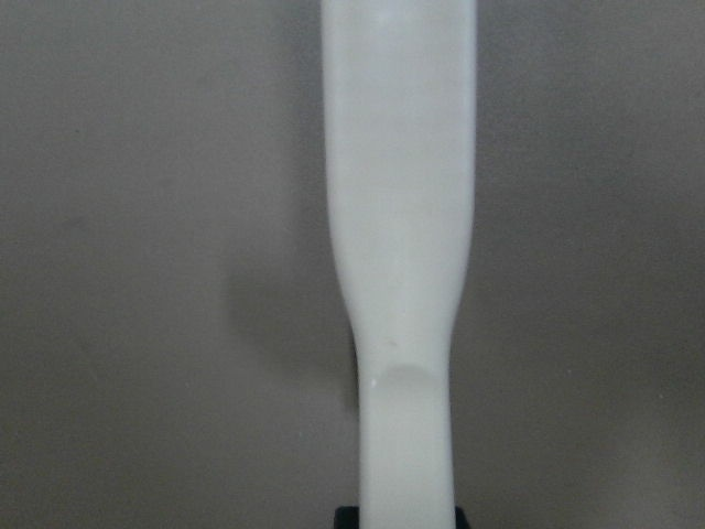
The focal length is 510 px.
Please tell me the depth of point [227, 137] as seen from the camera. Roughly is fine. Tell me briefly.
Seen from the camera, point [227, 137] lies at a depth of 23 cm.
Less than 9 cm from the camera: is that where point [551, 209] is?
nope
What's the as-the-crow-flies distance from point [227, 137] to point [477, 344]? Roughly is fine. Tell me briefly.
The real-world distance between point [227, 137] and point [477, 344] is approximately 14 cm.
